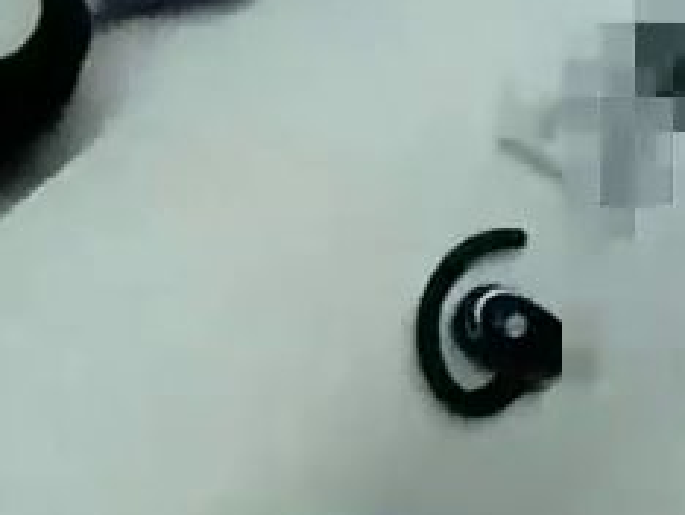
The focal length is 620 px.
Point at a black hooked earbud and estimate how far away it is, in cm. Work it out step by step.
Location: (507, 329)
Endpoints: (453, 249), (512, 402)
Span in the image = sqrt((512 - 453)^2 + (402 - 249)^2) = 164 px
True span ≈ 4.1 cm
Depth = focal length * true span / span in the image = 620 * 4.1 / 164 = 15.5 cm
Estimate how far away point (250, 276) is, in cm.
14.4
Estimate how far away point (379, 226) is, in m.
0.15
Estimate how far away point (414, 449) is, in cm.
14.6
